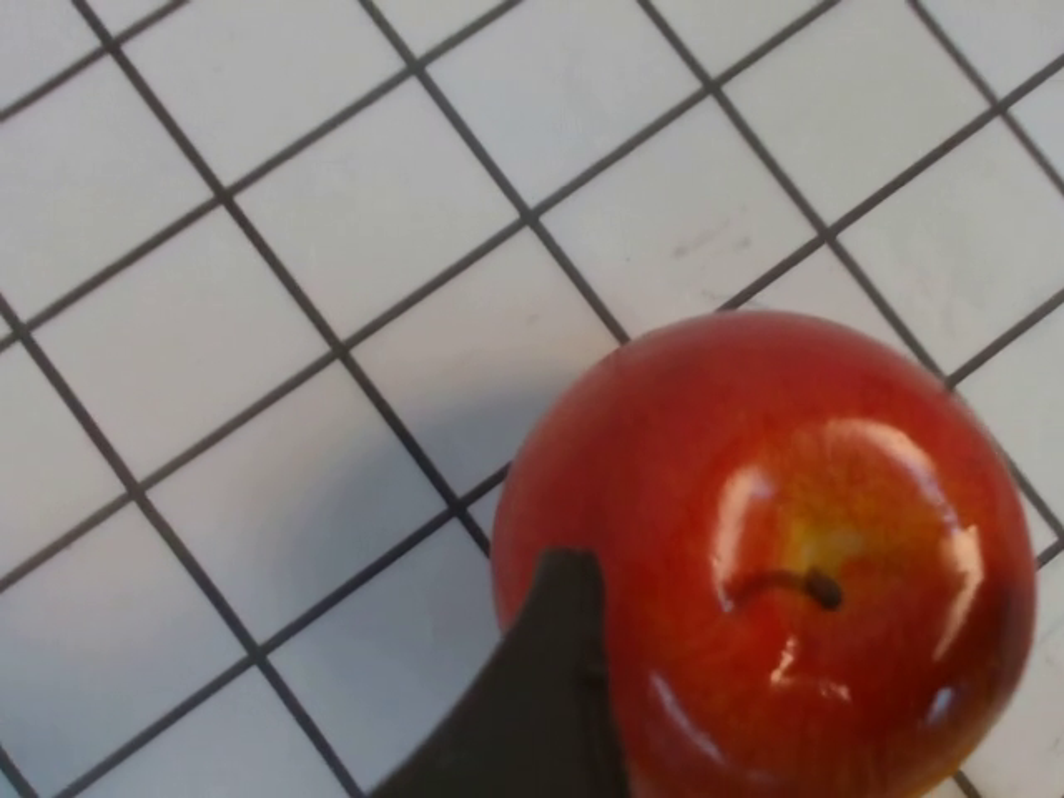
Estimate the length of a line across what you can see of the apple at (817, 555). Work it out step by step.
Physical span ≈ 6.9 cm
Edges: (492, 555), (1031, 555)
Span in pixels = 1031 − 492 = 539 px
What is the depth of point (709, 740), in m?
0.112
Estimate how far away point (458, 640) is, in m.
0.200
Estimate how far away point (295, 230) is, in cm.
20.7
